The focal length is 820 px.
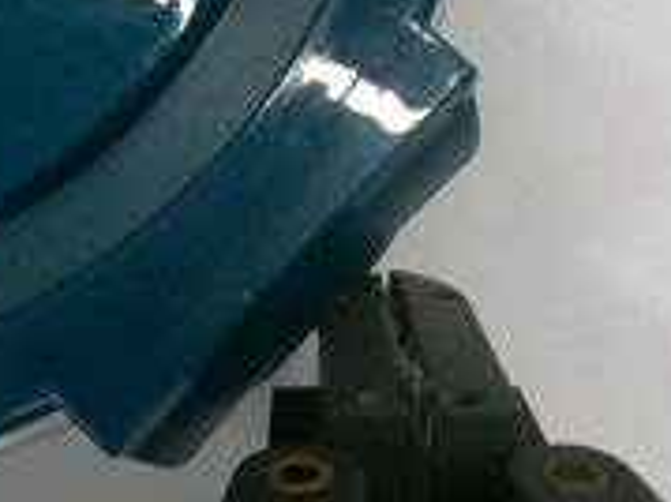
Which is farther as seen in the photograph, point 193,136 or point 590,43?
point 590,43

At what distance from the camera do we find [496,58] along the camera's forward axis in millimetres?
155

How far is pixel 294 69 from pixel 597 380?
8.8 cm

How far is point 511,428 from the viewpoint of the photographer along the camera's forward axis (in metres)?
0.08

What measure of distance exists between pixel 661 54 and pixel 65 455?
132 millimetres

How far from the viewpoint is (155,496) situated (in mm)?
143

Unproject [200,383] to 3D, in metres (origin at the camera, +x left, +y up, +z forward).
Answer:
(0.014, -0.013, 0.081)

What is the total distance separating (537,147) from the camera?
0.497 feet

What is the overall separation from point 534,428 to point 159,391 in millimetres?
37

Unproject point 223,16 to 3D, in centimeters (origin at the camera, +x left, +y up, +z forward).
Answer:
(1.2, 2.4, 8.6)

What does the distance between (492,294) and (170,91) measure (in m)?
0.08

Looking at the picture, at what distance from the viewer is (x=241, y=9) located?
85 mm

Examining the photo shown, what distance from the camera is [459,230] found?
14.9 cm

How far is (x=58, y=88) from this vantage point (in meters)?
0.08

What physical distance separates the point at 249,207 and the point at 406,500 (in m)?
0.03

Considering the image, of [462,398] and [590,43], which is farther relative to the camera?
[590,43]

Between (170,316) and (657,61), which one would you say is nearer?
(170,316)

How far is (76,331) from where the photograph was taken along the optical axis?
3.12 inches

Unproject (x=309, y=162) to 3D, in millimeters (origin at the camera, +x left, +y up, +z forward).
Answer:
(3, 9, 81)

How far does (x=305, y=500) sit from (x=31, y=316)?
0.110ft

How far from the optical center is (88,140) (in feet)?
0.27
